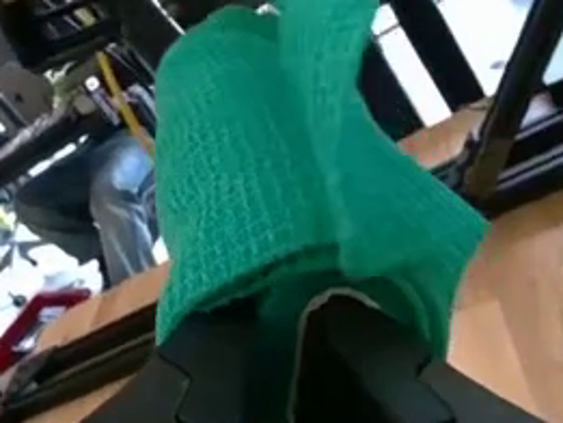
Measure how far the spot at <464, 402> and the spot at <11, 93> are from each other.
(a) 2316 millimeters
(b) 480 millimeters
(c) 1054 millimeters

(a)

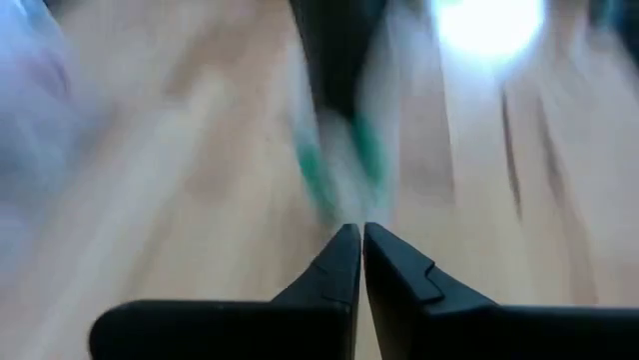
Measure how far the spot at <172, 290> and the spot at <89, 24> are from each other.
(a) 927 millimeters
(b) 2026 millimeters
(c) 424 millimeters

(c)

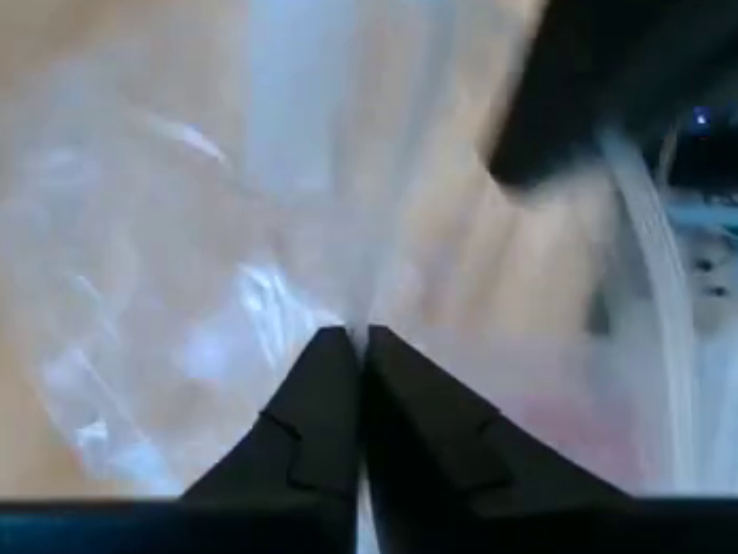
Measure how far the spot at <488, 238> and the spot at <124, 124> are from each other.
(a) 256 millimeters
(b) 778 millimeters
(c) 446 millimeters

(a)

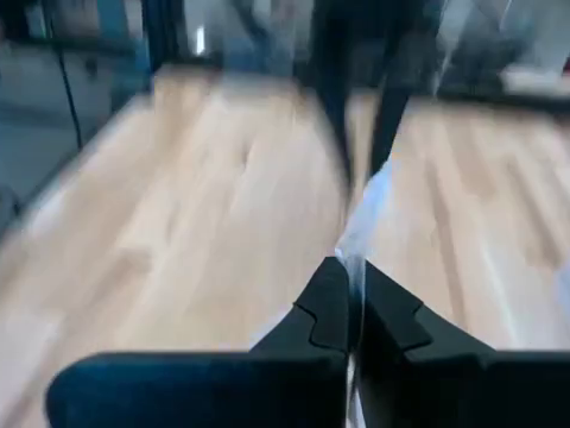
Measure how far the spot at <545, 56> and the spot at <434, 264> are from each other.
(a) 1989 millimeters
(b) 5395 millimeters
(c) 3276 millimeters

(c)

